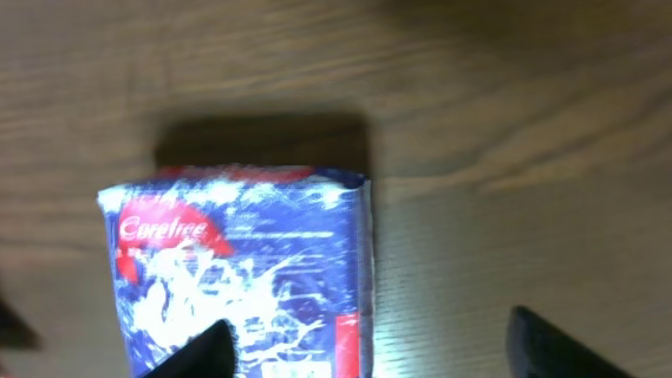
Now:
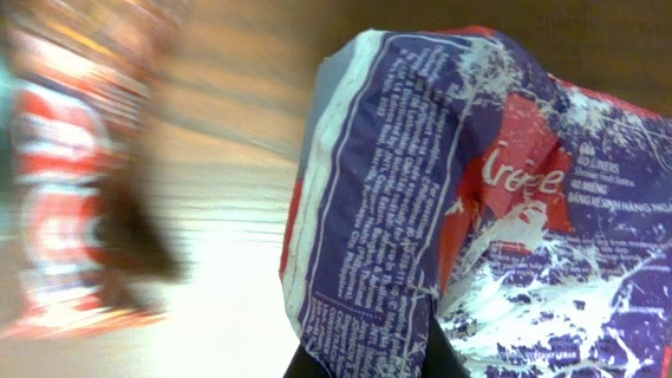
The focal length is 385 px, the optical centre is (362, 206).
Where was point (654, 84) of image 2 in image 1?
[341, 124]
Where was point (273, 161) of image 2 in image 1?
[67, 254]
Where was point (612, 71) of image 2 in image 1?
[299, 124]
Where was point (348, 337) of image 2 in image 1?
moved
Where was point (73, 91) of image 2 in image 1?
out of view
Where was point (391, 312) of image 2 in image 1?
moved
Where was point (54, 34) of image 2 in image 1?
out of view
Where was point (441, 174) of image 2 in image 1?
moved
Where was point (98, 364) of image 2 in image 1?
out of view
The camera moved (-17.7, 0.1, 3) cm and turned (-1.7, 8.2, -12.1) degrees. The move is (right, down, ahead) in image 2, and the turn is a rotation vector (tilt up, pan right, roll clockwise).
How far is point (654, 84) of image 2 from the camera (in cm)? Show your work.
In image 1: (341, 124)
Lens distortion: small
With the camera's turn undone = (341, 124) rotated by (1.7, -8.2, 12.1) degrees = (304, 102)
Disparity in x = 304 - 654 = -350 px
Pixels from centre = 304 - 362 = -58 px
Depth = (focal length * move right - pixels from centre * move ahead) / disparity = (385 * (-17.7) - (-58) * 3) / (-350) = (-6814.5 - (-174)) / (-350) = -6640.5 / (-350) = 19.0 cm
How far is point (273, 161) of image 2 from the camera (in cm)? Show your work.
In image 1: (67, 254)
Lens distortion: small
With the camera's turn undone = (67, 254) rotated by (1.7, -8.2, 12.1) degrees = (-34, 171)
Disparity in x = -34 - 273 = -307 px
Pixels from centre = -34 - 362 = -396 px
Depth = (focal length * move right - pixels from centre * move ahead) / disparity = (385 * (-17.7) - (-396) * 3) / (-307) = (-6814.5 - (-1188)) / (-307) = -5626.5 / (-307) = 18.3 cm
